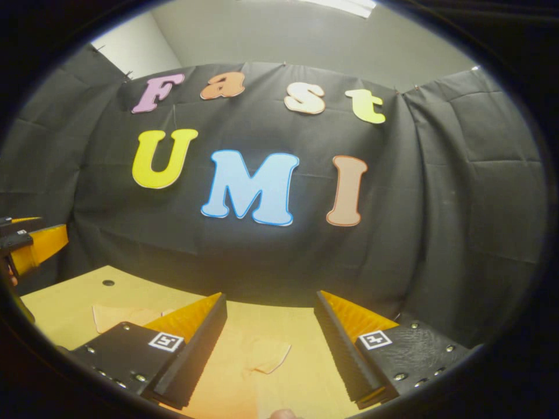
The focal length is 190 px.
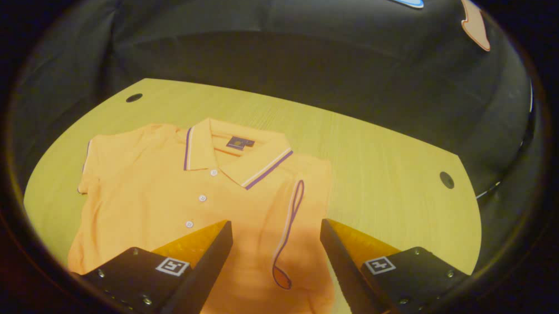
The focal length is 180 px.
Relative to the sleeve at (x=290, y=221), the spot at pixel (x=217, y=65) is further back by 8.0 in.
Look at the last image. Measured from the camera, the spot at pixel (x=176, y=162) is 8.9 in away.
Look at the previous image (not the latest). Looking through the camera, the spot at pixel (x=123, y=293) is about 16.7 in away.
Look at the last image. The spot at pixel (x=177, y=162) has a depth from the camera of 8.9 in.
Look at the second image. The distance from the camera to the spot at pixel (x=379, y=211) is 8.4 in.
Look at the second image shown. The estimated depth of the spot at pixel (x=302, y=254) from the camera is 6.2 in.
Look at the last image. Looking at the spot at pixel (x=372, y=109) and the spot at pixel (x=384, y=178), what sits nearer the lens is the spot at pixel (x=384, y=178).
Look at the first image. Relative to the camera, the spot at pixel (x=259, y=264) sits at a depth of 25.6 in.
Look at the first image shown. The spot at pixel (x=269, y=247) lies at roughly 25.8 in from the camera.
